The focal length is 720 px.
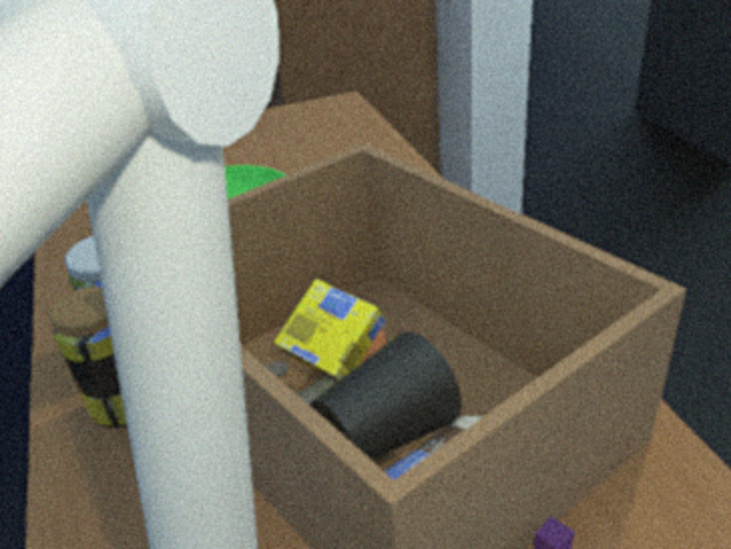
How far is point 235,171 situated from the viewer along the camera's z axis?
3.529ft

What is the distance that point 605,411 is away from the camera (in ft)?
1.803

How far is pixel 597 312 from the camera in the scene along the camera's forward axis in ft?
2.030

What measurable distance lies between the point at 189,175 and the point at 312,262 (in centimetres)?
55.4

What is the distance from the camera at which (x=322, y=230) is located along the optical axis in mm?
816

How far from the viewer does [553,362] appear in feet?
2.275

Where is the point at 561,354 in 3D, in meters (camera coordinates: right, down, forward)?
(0.188, 0.077, 0.679)

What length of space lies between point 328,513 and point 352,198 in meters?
0.409

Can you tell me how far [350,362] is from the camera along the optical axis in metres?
0.675

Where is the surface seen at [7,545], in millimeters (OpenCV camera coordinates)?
(-693, 525, 1395)

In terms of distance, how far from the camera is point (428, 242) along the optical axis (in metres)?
0.779

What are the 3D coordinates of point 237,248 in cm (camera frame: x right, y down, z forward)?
(-13.0, -2.6, 75.3)

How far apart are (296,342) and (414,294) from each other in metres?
0.204

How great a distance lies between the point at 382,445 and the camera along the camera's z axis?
1.832 feet

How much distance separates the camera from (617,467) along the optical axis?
2.031 feet
